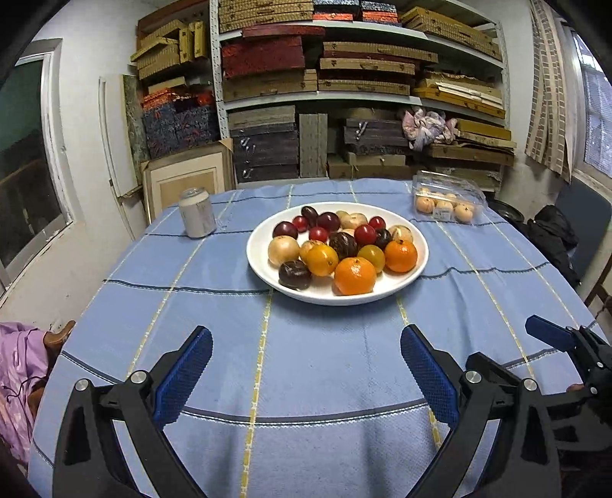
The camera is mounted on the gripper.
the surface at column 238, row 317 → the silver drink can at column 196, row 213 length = 24.1 cm
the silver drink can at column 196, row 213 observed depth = 40.0 cm
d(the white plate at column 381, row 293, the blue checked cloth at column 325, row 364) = 9.0 cm
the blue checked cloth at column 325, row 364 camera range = 21.2 cm
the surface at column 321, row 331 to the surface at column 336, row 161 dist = 132.2 cm
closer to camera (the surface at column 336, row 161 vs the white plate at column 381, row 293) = the white plate at column 381, row 293
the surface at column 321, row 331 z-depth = 24.5 cm
